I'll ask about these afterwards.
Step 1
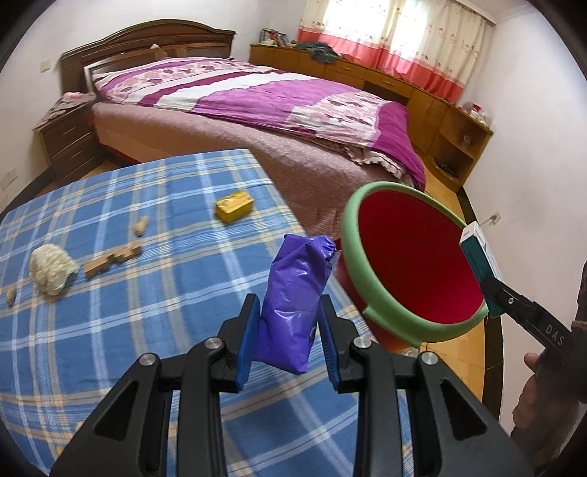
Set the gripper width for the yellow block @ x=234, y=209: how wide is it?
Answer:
3.2 centimeters
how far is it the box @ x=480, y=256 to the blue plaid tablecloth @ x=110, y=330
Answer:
33.7 centimeters
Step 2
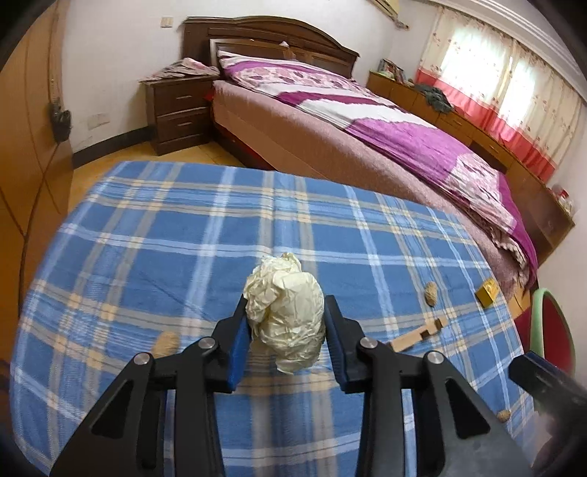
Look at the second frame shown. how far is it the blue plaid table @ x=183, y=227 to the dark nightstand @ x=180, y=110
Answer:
I get 139.6 centimeters.
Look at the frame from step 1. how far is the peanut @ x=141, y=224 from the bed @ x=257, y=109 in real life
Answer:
roughly 65.6 centimeters
